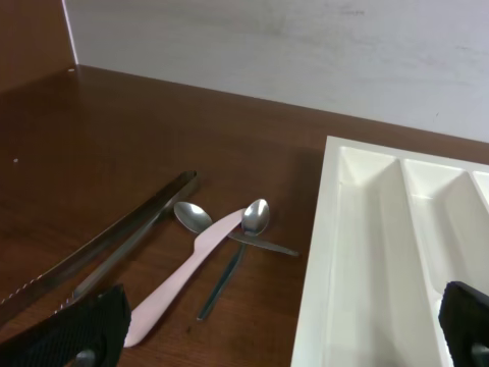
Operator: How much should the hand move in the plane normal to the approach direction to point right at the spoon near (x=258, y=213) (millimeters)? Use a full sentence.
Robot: To line the gripper up with the spoon near (x=258, y=213) in its own frame, it should move 29 mm left and 99 mm down.
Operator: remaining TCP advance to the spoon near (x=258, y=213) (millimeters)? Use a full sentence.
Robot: The approach-axis offset between the TCP and the spoon near (x=258, y=213) is 212 mm.
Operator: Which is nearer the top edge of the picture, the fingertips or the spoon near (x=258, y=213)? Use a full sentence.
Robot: The spoon near (x=258, y=213) is closer to the top edge than the fingertips.
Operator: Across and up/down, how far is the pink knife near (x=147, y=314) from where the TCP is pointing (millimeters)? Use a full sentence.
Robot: The horizontal and vertical correction to target the pink knife near (x=147, y=314) is 106 mm left and 126 mm down.
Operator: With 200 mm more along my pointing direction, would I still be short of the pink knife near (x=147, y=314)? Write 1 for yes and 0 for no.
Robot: 0
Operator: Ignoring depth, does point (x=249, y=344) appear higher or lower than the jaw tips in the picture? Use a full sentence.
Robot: In the picture, point (x=249, y=344) appears lower than the jaw tips.
